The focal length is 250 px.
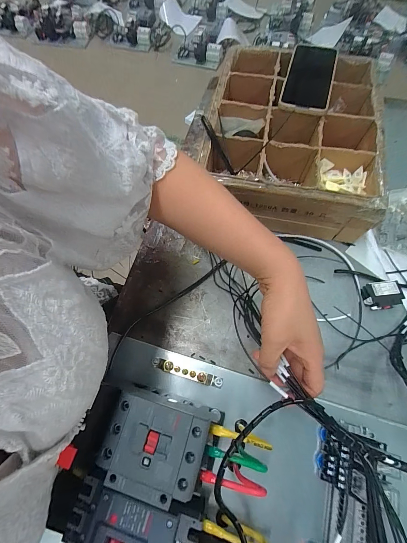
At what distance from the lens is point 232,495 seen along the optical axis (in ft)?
1.00

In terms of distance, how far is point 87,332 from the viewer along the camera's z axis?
0.631 ft

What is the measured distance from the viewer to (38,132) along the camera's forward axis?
0.494ft

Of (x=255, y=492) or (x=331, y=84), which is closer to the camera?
(x=255, y=492)

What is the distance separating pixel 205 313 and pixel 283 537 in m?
0.28

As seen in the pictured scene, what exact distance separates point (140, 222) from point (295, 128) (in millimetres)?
335

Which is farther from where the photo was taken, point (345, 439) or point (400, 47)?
point (400, 47)

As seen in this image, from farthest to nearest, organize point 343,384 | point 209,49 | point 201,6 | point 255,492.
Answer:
point 201,6, point 209,49, point 343,384, point 255,492

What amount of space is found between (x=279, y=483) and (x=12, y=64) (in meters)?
0.46

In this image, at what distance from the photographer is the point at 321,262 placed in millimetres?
423

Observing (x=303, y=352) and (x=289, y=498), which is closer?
(x=303, y=352)

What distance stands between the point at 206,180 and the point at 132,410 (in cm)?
24.2

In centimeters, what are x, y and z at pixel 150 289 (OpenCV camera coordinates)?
(-8.8, 2.9, 42.0)

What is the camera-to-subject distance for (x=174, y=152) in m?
0.27

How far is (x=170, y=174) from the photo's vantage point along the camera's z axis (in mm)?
263

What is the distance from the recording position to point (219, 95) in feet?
1.46

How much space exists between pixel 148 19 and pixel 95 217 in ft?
8.39

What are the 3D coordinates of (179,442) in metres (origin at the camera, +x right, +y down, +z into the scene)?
(-0.022, 0.156, 0.230)

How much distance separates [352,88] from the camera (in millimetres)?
446

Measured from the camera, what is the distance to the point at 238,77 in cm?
46.3

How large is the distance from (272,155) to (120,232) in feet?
0.96

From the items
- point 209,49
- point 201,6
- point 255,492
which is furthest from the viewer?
point 201,6

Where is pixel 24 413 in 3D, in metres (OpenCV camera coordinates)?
(-0.105, 0.084, 0.148)
